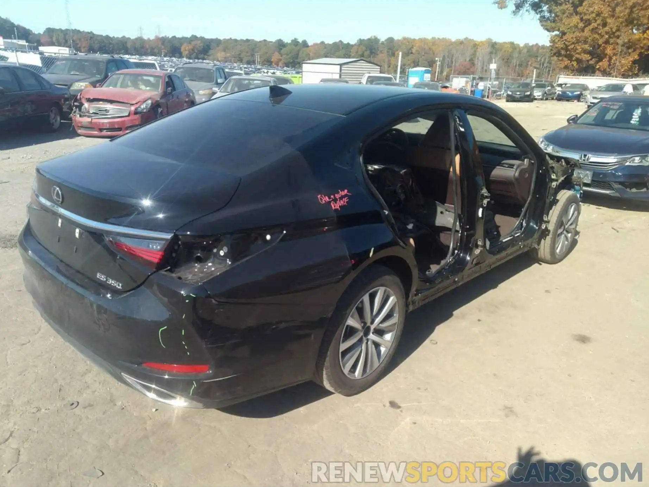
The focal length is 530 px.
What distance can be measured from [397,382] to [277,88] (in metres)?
2.15

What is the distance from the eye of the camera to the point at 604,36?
47.5 metres

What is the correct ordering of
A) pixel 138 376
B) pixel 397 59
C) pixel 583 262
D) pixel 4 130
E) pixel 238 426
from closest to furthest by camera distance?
1. pixel 138 376
2. pixel 238 426
3. pixel 583 262
4. pixel 4 130
5. pixel 397 59

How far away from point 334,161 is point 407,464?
5.31ft

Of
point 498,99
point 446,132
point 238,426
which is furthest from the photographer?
point 498,99

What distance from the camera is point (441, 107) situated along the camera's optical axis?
11.9 feet

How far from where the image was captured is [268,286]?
237 centimetres

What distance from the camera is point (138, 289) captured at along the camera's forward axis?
7.57 ft

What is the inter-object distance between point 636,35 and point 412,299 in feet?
183

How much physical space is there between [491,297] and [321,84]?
2339 mm

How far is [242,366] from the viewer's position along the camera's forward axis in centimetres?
239

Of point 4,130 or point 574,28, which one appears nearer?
point 4,130

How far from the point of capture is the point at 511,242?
447cm

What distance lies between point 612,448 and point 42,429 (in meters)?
3.04

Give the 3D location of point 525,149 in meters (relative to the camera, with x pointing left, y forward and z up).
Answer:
(-1.79, 4.70, 0.83)

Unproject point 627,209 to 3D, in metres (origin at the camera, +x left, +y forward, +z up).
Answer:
(-4.53, 7.89, 0.50)

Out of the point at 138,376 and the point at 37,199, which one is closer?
the point at 138,376

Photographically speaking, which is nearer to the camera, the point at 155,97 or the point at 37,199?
the point at 37,199

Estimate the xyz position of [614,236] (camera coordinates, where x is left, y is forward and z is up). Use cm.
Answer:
(-361, 657, 9)

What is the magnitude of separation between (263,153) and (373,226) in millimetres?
721

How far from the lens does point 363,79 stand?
22.2 m

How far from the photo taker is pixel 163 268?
7.42 feet

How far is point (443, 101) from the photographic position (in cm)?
363
